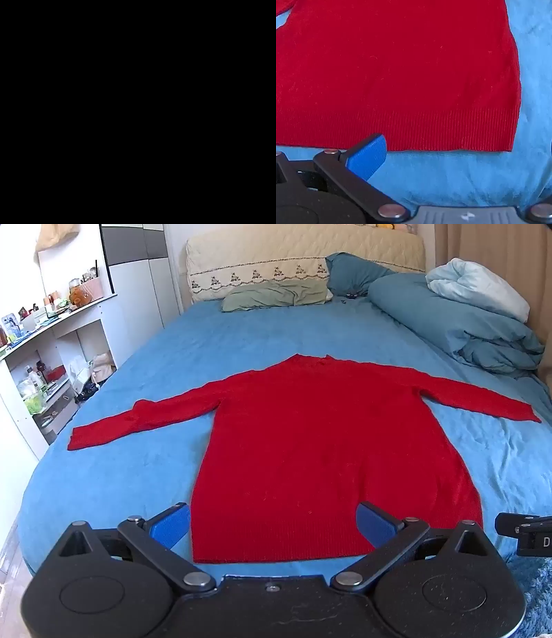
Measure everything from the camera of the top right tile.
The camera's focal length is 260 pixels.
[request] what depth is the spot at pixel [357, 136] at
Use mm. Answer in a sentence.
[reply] The estimated depth of the spot at pixel [357, 136] from the camera is 286 mm.
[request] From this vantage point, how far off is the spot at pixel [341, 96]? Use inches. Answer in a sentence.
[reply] The z-distance from the camera to the spot at pixel [341, 96] is 12.8 in.
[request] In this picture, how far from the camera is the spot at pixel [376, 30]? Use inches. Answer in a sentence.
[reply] The spot at pixel [376, 30] has a depth from the camera of 15.2 in.
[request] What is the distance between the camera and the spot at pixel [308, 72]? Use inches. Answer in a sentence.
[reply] The camera is separated from the spot at pixel [308, 72] by 14.4 in.
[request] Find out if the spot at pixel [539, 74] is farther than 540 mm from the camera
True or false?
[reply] false
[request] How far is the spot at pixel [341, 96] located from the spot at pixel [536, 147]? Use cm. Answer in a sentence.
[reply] Measured point to point, the spot at pixel [341, 96] and the spot at pixel [536, 147] are 23.7 cm apart.
